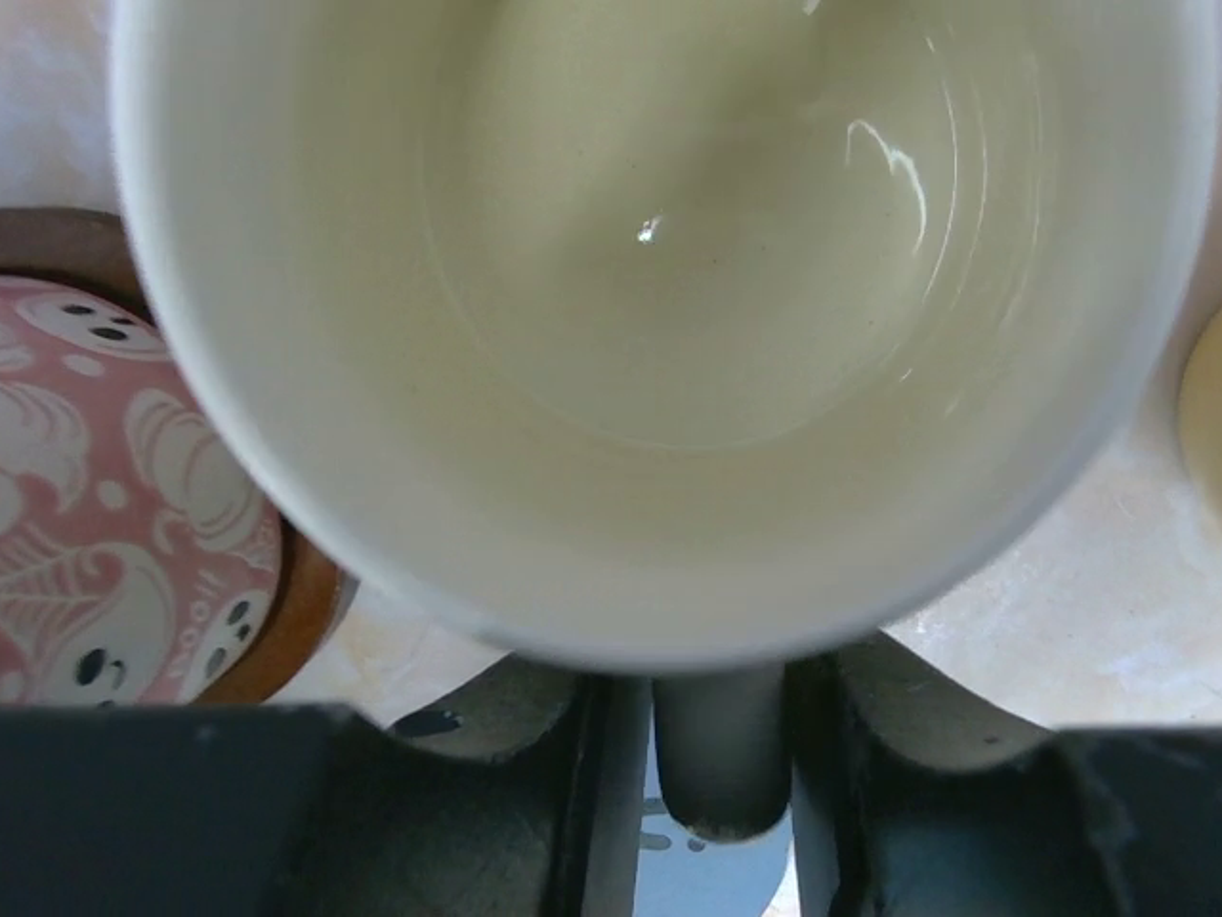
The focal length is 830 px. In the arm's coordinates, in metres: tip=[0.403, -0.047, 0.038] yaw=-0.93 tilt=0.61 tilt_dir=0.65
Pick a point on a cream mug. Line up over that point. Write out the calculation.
Cream mug: at (669, 291)
Where the gripper would land: (714, 565)
Offset right in the image: about -0.008 m
Offset up in the image: about 0.050 m
Image right, in the arm's axes = (cos(yaw), sin(yaw)) = (cos(-0.93), sin(-0.93)) = (0.598, -0.802)
Image up, in the arm's axes = (-sin(yaw), cos(yaw)) = (0.802, 0.598)
Move = offset right * image right + offset up * image up = -0.008 * (0.598, -0.802) + 0.050 * (0.802, 0.598) = (0.035, 0.036) m
Target = tip + move = (0.403, -0.047) + (0.035, 0.036) = (0.438, -0.011) m
Distance to move = sqrt(0.035^2 + 0.036^2) = 0.050 m
Lined up to begin with (within 0.02 m)? 0.050 >= 0.02, so no
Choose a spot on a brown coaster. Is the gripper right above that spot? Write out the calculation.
Brown coaster: at (50, 243)
Where the gripper would land: (714, 565)
Offset right in the image: about -0.119 m
Offset up in the image: about 0.056 m
Image right, in the arm's axes = (cos(yaw), sin(yaw)) = (cos(-0.93), sin(-0.93)) = (0.598, -0.802)
Image up, in the arm's axes = (-sin(yaw), cos(yaw)) = (0.802, 0.598)
Move = offset right * image right + offset up * image up = -0.119 * (0.598, -0.802) + 0.056 * (0.802, 0.598) = (-0.026, 0.129) m
Target = tip + move = (0.403, -0.047) + (-0.026, 0.129) = (0.377, 0.082) m
Distance to move = sqrt((-0.026)^2 + 0.129^2) = 0.132 m
Lined up (within 0.02 m)? 0.132 >= 0.02, so no
